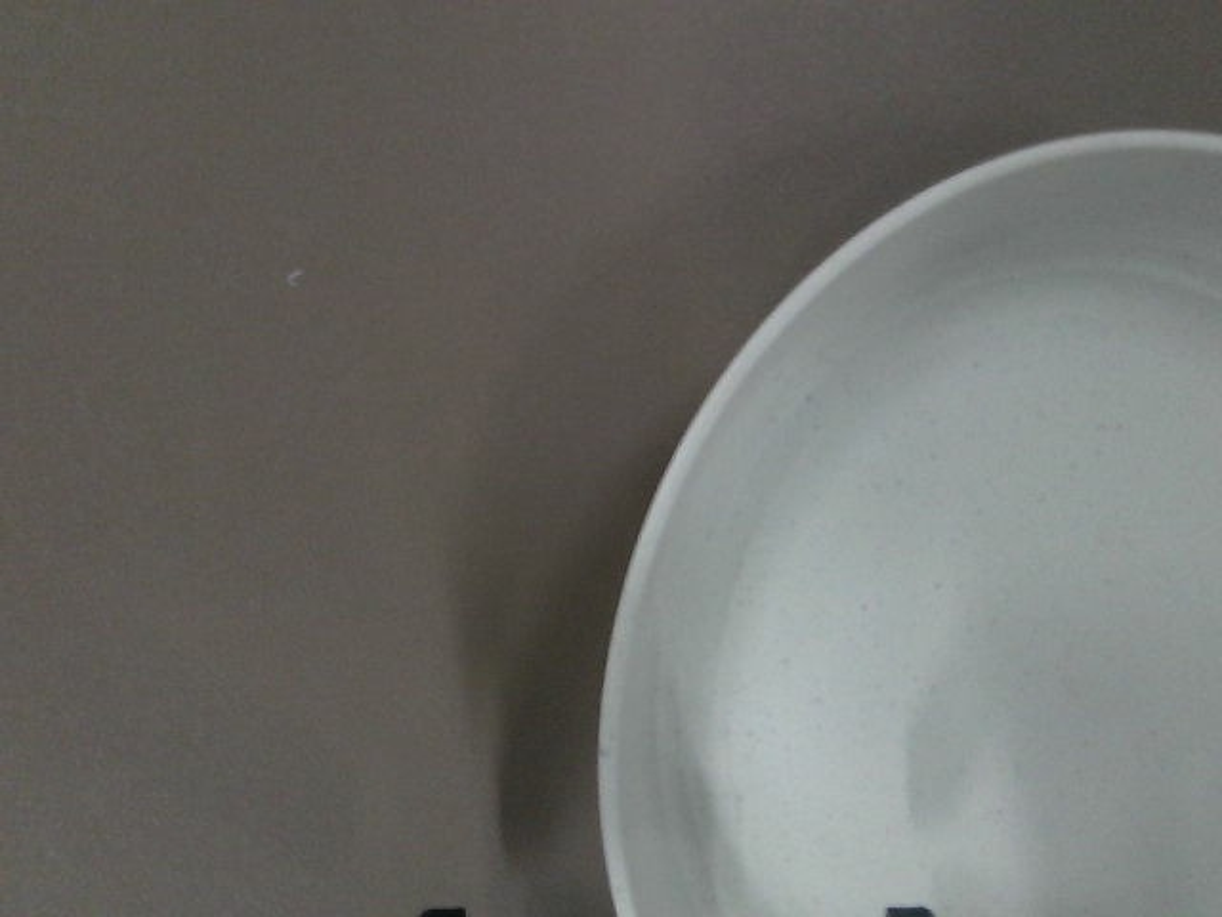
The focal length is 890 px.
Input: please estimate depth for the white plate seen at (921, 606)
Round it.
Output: 0.17 m
